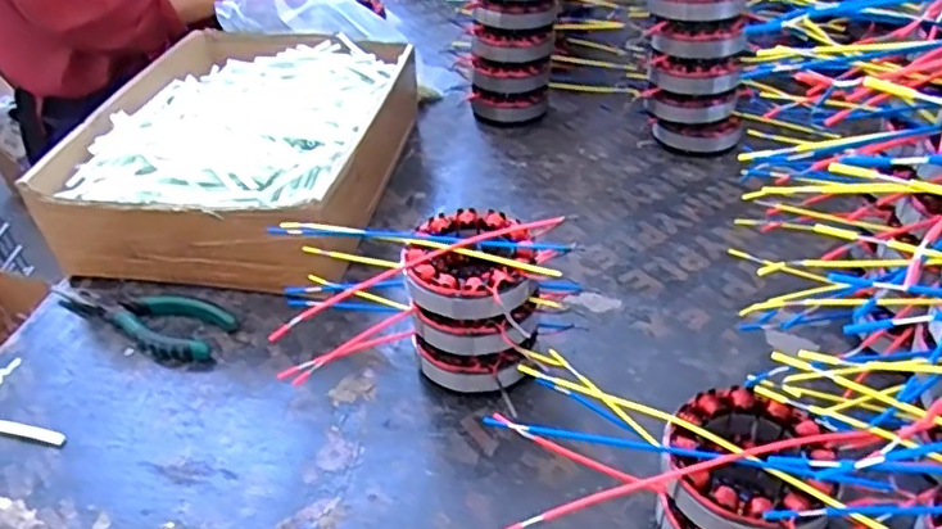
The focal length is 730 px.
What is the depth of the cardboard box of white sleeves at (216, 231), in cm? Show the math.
Edges: (19, 179), (376, 209)
Real span across the view ≈ 32.8 cm
Span in the image = sqrt((376 - 19)^2 + (209 - 179)^2) = 358 px
Distance from the camera = focal length * real span / span in the image = 730 * 32.8 / 358 = 66.9 cm
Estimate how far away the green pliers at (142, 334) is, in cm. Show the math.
Edges: (60, 304), (236, 317)
Real span across the view ≈ 13.5 cm
Span in the image = sqrt((236 - 60)^2 + (317 - 304)^2) = 176 px
Distance from the camera = focal length * real span / span in the image = 730 * 13.5 / 176 = 56.0 cm
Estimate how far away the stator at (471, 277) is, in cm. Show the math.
Edges: (404, 282), (535, 282)
Real span across the view ≈ 8.5 cm
Span in the image = 535 - 404 = 131 px
Distance from the camera = focal length * real span / span in the image = 730 * 8.5 / 131 = 47.4 cm
